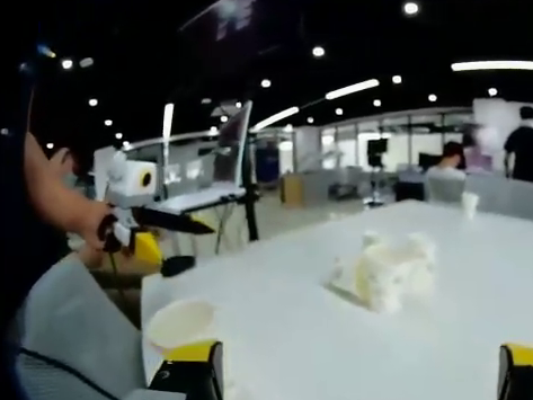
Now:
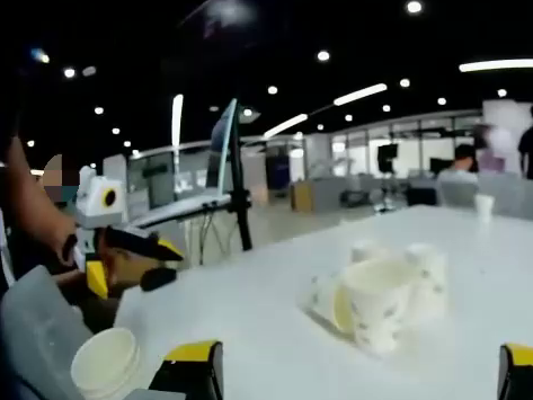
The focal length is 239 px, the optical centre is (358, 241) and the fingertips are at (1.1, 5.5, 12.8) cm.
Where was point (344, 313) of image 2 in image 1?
[363, 284]
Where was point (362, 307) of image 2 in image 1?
[379, 277]
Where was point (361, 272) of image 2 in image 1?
[375, 252]
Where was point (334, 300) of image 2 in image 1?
[355, 273]
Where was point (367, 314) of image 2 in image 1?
[383, 283]
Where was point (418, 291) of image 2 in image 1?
[416, 274]
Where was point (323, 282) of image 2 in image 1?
[345, 260]
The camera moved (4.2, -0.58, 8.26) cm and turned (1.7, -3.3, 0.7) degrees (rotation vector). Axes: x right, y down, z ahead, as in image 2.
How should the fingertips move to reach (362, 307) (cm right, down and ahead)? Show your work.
In image 1: (379, 277)
Lens distortion: small
Corrected for the turn = (379, 277) rotated by (-1.7, 3.3, -0.7) degrees = (394, 284)
Disparity in x = 394 - 362 = 32 px
Pixels from centre = 394 - 358 = 36 px
Depth = (focal length * move right - pixels from centre * move ahead) / disparity = (239 * 4.2 - 36 * 8.26) / 32 = (1003.8 - 297.36) / 32 = 706.44 / 32 = 22.1 cm
Right of the camera = (x - centre x) * depth / focal length = (362 - 358) * 22.1 / 239 = 0.4 cm
Down from the camera = (y - centre y) * depth / focal length = (307 - 241) * 22.1 / 239 = 6.1 cm
Offset = (right, down, depth) - fingertips = (0.4, 6.1, 22.1) - (1.1, 5.5, 12.8) = (-0.7, 0.6, 9.3) cm
Between the fingers? no
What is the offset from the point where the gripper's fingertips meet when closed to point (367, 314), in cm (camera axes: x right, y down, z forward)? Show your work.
In image 1: (383, 283)
Lens distortion: small
Corrected for the turn = (383, 283) rotated by (-1.7, 3.3, -0.7) degrees = (398, 290)
Disparity in x = 398 - 367 = 31 px
Pixels from centre = 398 - 358 = 40 px
Depth = (focal length * move right - pixels from centre * move ahead) / disparity = (239 * 4.2 - 40 * 8.26) / 31 = (1003.8 - 330.4) / 31 = 673.4 / 31 = 21.7 cm
Right of the camera ≈ 0.9 cm
Down from the camera ≈ 6.8 cm
Offset = (right, down, depth) - fingertips = (0.9, 6.8, 21.7) - (1.1, 5.5, 12.8) = (-0.2, 1.3, 8.9) cm
Between the fingers? no
